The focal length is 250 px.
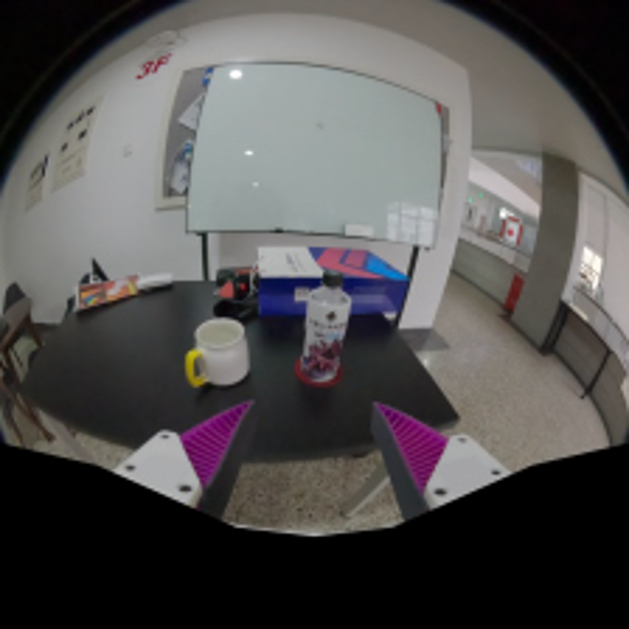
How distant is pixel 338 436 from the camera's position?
324mm

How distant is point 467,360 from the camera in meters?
1.839

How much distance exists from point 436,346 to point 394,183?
5.034ft

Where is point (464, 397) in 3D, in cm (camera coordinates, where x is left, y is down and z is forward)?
(-107.7, 60.2, 144.9)

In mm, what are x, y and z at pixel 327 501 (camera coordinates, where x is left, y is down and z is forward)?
(-53, 821, 837)

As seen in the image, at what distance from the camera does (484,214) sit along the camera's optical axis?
379.4 centimetres

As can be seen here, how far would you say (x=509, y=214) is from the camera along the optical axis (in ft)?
11.378

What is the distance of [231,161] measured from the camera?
837 millimetres

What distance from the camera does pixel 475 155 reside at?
3.054 metres

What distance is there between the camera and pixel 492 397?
1439mm

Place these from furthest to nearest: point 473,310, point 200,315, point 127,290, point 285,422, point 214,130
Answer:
point 473,310
point 214,130
point 127,290
point 200,315
point 285,422

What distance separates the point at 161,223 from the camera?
1.235 meters

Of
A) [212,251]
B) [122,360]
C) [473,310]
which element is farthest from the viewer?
[473,310]

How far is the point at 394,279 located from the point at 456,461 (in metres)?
0.601

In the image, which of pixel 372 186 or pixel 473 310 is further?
pixel 473 310

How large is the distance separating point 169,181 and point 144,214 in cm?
28.1

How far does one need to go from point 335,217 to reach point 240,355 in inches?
32.74

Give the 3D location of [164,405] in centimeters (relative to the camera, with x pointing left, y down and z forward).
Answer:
(24.0, 14.7, 31.6)

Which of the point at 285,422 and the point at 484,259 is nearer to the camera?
the point at 285,422

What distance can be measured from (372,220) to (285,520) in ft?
4.524

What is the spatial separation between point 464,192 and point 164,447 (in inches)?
81.63

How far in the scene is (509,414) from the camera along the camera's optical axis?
4.145ft

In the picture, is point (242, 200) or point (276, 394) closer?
point (276, 394)
